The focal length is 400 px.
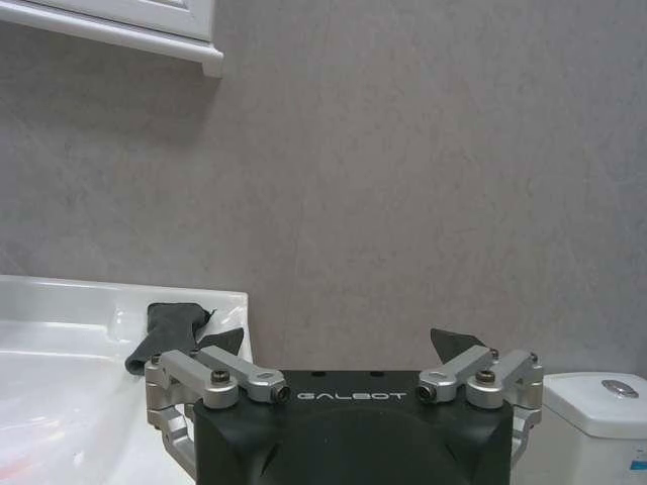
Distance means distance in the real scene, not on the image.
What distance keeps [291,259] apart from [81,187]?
1.168 ft

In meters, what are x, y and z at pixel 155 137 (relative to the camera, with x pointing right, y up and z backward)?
(-0.259, 0.168, -0.618)

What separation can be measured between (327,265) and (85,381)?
0.41 m

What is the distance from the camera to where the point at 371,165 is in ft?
2.30

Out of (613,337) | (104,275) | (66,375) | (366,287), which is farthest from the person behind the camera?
(613,337)

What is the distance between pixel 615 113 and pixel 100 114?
0.95m

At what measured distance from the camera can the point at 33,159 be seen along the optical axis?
584 mm

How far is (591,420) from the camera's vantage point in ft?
2.42

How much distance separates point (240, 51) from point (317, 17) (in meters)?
0.14

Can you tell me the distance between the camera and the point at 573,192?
80.3cm

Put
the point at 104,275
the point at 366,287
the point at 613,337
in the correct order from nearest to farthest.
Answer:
1. the point at 104,275
2. the point at 366,287
3. the point at 613,337

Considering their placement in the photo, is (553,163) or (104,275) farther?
(553,163)

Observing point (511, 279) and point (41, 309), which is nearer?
point (41, 309)

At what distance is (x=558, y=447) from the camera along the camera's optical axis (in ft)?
2.58

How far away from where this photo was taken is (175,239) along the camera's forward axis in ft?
2.16

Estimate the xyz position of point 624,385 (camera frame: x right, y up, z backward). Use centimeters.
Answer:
(66.4, -30.9, -85.1)

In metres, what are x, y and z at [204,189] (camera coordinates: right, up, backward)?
(-0.190, 0.091, -0.652)

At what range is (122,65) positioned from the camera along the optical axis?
0.58 meters

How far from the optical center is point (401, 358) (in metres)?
0.80

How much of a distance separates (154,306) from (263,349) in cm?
21.7

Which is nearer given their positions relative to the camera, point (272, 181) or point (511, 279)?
point (272, 181)

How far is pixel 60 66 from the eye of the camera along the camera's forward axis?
56.5cm

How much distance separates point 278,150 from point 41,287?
1.417 ft
